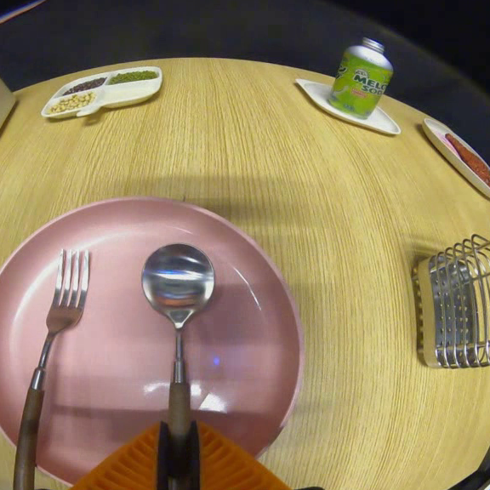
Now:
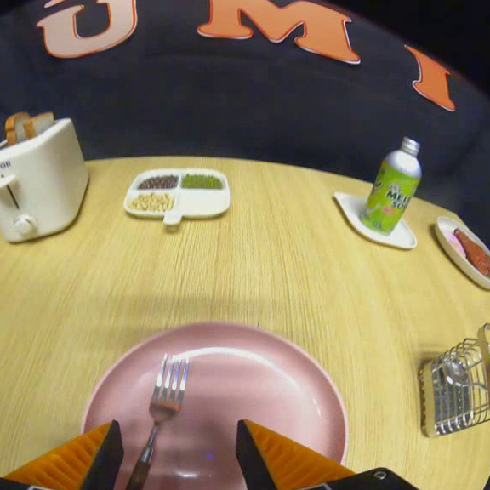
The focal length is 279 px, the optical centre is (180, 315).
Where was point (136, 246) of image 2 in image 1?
[51, 145]
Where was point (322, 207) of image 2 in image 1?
[280, 88]
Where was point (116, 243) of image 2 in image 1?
[31, 148]
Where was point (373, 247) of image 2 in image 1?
[344, 126]
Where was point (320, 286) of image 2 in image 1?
[271, 157]
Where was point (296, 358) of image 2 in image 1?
[229, 236]
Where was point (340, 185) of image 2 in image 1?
[304, 75]
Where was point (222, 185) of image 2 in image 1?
[155, 75]
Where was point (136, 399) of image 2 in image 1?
[35, 308]
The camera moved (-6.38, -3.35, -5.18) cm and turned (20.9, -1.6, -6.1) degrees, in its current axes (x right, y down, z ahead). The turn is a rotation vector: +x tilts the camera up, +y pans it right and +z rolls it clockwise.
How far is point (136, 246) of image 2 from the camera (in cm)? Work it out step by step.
Match in image 1: (51, 145)
Lens distortion: too large to triangulate
Estimated depth ≈ 36.4 cm
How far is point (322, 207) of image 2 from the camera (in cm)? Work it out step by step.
Match in image 1: (280, 88)
Lens distortion: too large to triangulate
Estimated depth ≈ 41.2 cm
